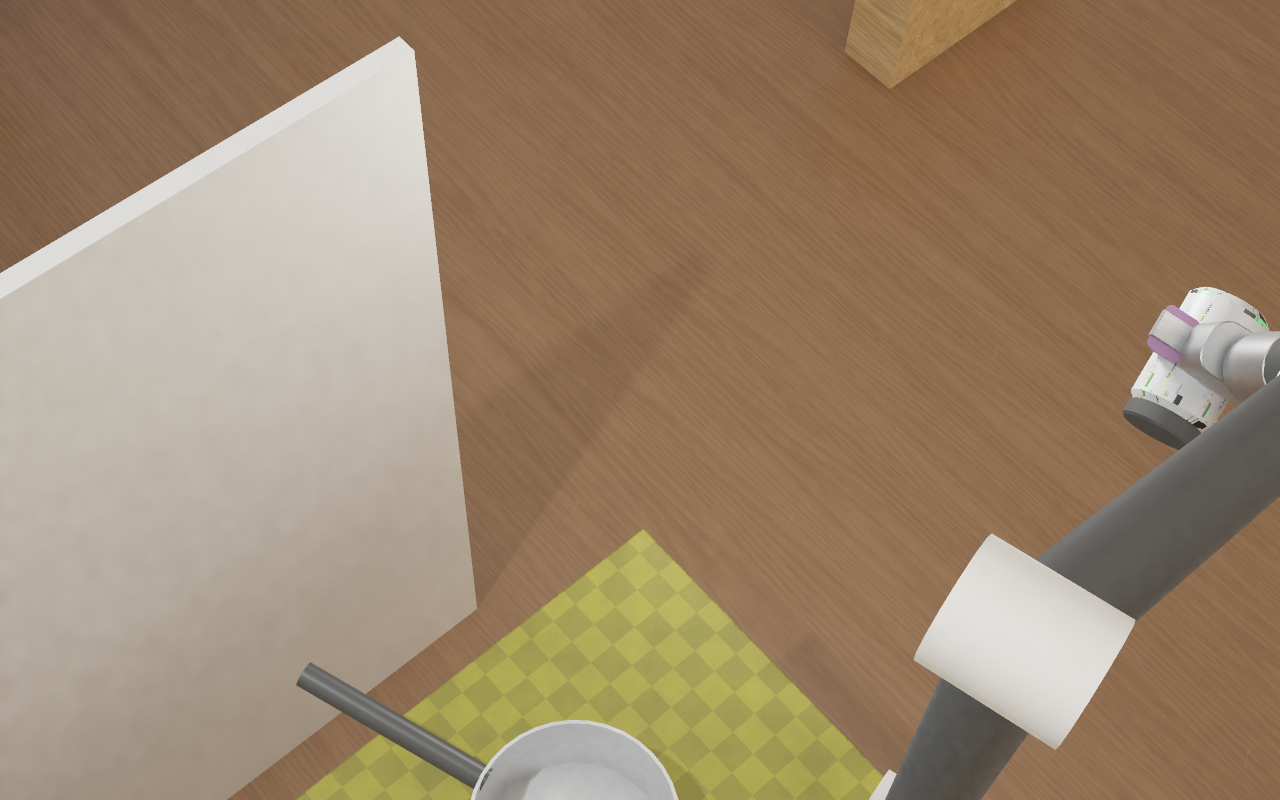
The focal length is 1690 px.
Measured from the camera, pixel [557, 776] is 1.45 meters away.
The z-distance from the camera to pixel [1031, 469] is 2.48 meters.
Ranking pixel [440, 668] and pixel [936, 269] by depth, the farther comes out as pixel [936, 269].
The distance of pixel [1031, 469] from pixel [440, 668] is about 0.91 meters.
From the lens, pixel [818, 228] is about 2.70 meters away.
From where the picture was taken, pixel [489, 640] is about 2.31 meters away.
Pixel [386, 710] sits 1.36 meters from the camera.
